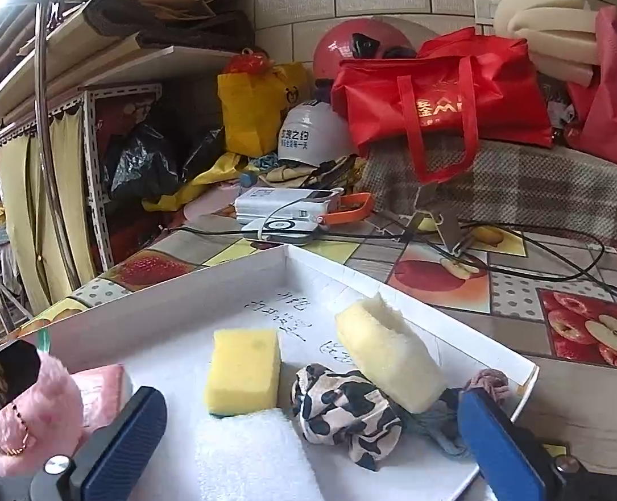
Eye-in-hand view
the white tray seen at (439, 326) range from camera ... 21 centimeters
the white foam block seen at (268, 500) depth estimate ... 12 centimeters
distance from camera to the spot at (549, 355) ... 22 centimeters
